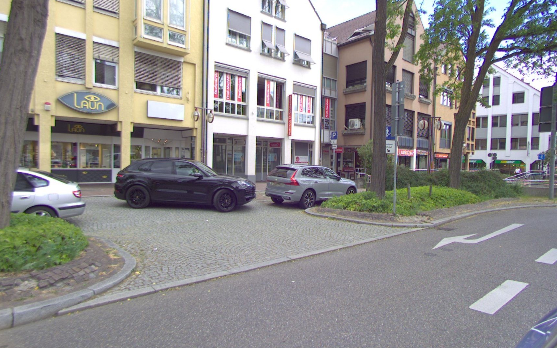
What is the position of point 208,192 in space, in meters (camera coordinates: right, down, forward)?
(-2.33, 0.60, 10.90)

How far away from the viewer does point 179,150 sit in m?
20.4

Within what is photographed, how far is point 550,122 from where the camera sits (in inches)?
653

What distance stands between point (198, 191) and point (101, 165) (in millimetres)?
10047

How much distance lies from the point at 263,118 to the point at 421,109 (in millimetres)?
16817

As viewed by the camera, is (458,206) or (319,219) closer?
(319,219)

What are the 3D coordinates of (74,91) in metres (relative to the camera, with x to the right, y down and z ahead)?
(-9.09, -3.52, 14.43)

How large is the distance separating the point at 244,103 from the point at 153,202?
11079 mm

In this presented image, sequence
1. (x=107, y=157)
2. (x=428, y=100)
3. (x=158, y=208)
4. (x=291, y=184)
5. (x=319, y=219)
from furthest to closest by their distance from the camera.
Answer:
(x=428, y=100)
(x=107, y=157)
(x=291, y=184)
(x=158, y=208)
(x=319, y=219)

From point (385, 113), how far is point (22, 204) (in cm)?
1028

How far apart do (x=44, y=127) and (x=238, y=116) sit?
9.86 metres

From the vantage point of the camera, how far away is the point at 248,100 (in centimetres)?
2065

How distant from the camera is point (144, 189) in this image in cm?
1084

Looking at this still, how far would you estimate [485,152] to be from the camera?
5010cm

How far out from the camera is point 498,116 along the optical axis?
170ft

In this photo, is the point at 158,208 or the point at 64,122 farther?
the point at 64,122

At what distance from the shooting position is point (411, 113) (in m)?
29.6

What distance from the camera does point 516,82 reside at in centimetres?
4702

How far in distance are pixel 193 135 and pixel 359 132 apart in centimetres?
1384

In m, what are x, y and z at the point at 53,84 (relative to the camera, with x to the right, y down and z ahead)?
(-9.71, -3.70, 14.01)

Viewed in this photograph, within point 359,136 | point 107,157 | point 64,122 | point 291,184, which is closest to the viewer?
point 291,184

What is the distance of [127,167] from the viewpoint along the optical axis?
35.6 feet

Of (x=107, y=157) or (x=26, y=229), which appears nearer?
(x=26, y=229)
